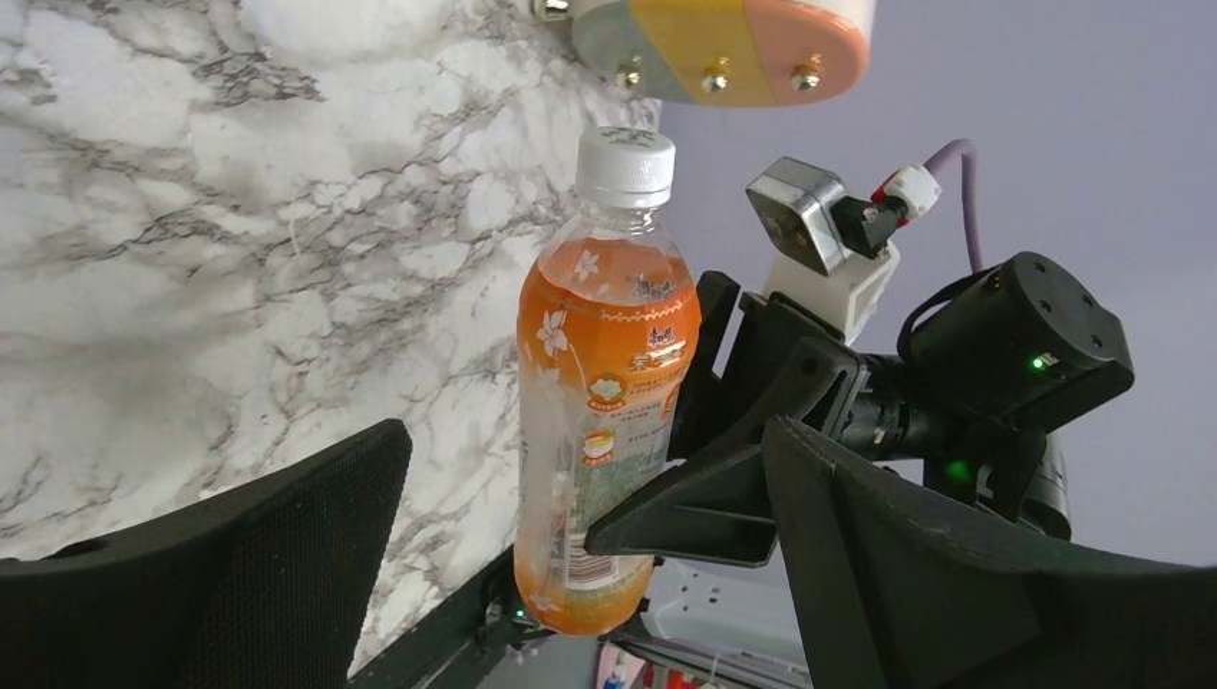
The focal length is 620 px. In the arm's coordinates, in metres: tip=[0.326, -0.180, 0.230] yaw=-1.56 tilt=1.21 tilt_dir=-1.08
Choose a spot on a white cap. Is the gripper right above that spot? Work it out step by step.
White cap: at (627, 157)
Where the gripper would land: (31, 307)
Gap right in the image ≈ 0.063 m
Gap up in the image ≈ 0.054 m
Image right, in the arm's axes = (cos(yaw), sin(yaw)) = (cos(-1.56), sin(-1.56)) = (0.011, -1.000)
Image up, in the arm's axes = (-sin(yaw), cos(yaw)) = (1.000, 0.011)
Move = gap right × image right + gap up × image up = 0.063 × (0.011, -1.000) + 0.054 × (1.000, 0.011) = (0.055, -0.062) m
Target = tip + move = (0.326, -0.180) + (0.055, -0.062) = (0.381, -0.242) m
Length of the move = √(0.055² + (-0.062)²) = 0.083 m
Lined up (within 0.02 m)? 0.083 ≥ 0.02, so no
